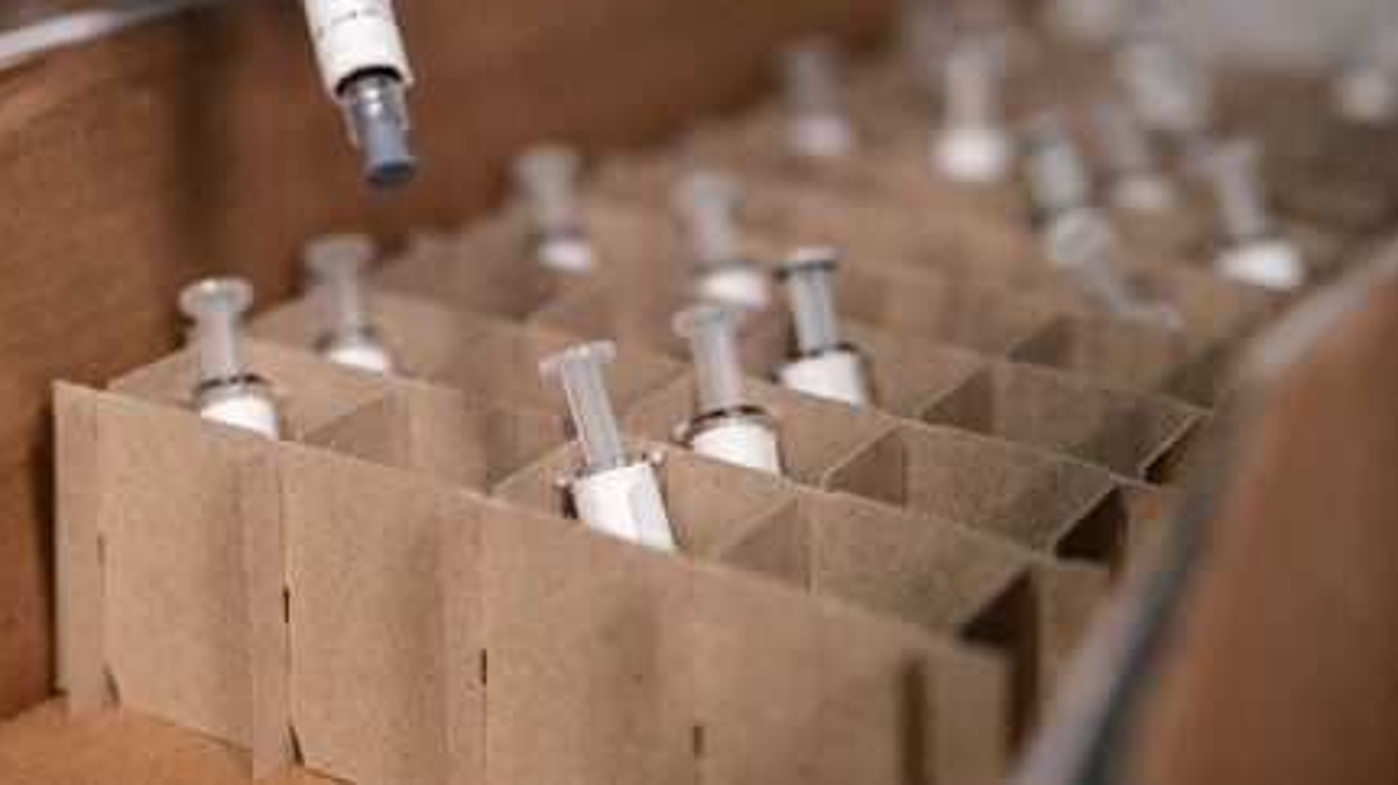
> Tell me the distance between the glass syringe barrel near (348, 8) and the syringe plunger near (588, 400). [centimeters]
7.6 cm
